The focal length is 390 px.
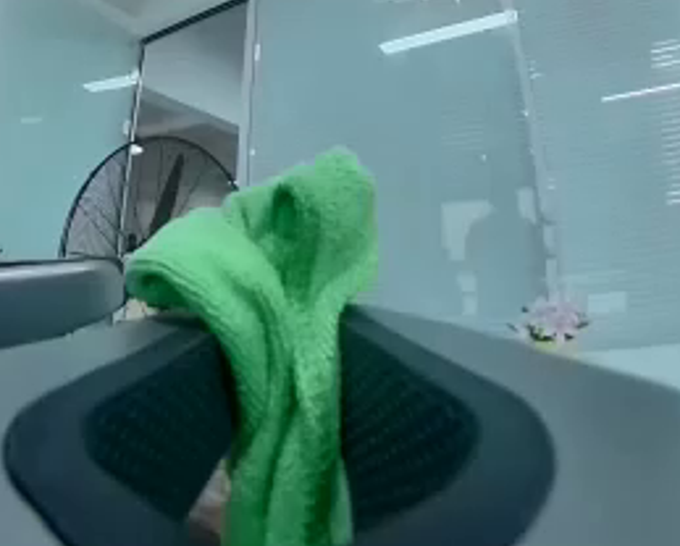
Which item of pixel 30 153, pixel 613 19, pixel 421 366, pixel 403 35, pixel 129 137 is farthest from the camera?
pixel 129 137

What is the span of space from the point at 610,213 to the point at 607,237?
6.2 centimetres

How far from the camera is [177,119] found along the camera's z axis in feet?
5.816

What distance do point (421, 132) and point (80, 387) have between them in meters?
1.248

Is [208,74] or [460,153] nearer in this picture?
[460,153]

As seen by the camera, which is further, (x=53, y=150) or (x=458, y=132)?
(x=53, y=150)

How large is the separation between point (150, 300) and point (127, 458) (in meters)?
0.040

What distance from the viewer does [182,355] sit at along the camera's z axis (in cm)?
9.2

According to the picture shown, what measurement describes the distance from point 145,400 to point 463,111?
123.4 cm

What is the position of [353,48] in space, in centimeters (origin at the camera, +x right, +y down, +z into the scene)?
(6.4, -78.7, 125.5)

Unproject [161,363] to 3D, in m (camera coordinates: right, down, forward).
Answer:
(-0.038, 0.022, 0.086)

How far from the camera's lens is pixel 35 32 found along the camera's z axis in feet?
4.235

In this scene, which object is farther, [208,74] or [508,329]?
[208,74]

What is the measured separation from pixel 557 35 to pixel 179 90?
1.721 meters

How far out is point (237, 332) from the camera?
0.103 metres

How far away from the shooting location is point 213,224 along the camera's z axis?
0.109 metres

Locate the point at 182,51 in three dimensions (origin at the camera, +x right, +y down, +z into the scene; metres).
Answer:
(-0.840, -1.127, 1.742)

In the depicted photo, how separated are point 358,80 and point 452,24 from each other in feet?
1.239

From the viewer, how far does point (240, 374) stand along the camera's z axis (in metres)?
0.107

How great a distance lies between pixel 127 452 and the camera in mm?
79

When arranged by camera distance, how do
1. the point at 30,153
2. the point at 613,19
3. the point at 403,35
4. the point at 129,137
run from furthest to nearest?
the point at 129,137
the point at 30,153
the point at 403,35
the point at 613,19

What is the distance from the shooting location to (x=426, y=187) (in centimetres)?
120.7

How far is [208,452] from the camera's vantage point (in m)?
0.108
